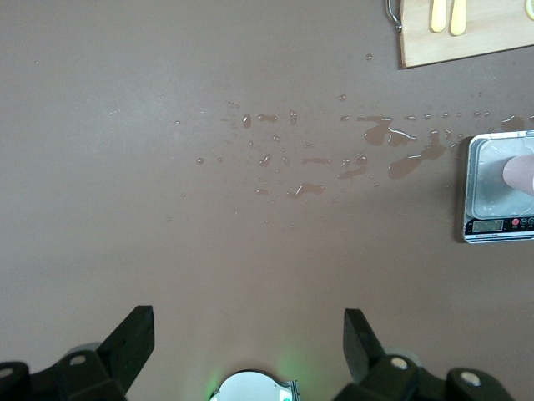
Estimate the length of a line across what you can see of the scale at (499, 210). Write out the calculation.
True span ≈ 20.0 cm
Edges: (498, 134), (498, 241)
Span in pixels = 241 - 134 = 107 px
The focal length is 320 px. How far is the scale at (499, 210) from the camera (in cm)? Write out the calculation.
Distance from the camera = focal length × true span / span in pixels = 320 × 20.0 / 107 = 59.8 cm
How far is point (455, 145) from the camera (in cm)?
58.7
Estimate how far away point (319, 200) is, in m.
0.620
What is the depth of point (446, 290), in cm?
65.9
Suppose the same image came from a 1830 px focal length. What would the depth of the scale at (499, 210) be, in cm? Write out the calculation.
Distance from the camera = focal length × true span / span in pixels = 1830 × 20.0 / 107 = 342.1 cm
